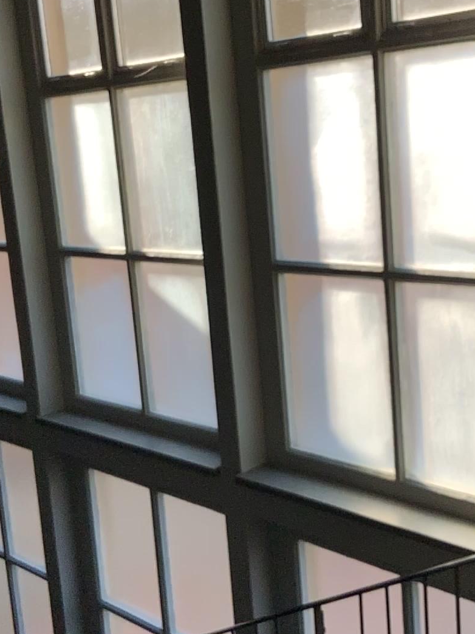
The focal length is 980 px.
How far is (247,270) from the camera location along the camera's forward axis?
13.8 ft

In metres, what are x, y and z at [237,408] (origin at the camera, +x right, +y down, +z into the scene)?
(0.00, 0.40, 4.30)

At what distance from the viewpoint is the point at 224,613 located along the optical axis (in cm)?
464

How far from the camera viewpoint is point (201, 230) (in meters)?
4.25

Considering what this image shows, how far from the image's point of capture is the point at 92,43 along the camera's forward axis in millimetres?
4755

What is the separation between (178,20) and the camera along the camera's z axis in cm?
413

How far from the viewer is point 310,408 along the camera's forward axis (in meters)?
4.24

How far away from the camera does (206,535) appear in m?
4.75

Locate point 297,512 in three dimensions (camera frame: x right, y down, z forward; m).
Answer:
(0.25, 0.82, 4.08)

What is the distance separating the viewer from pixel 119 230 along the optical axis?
4.99 m

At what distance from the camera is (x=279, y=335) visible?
4282 millimetres

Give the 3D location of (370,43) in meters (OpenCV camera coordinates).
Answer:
(0.48, -0.98, 3.48)
